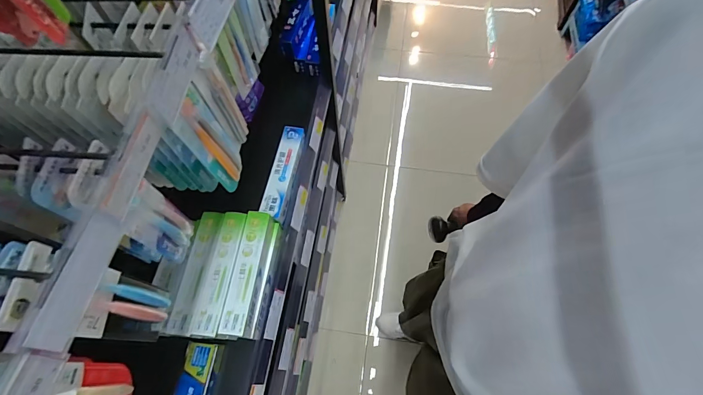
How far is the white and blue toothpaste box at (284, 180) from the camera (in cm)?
78.7
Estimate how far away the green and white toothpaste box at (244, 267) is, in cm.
65.5
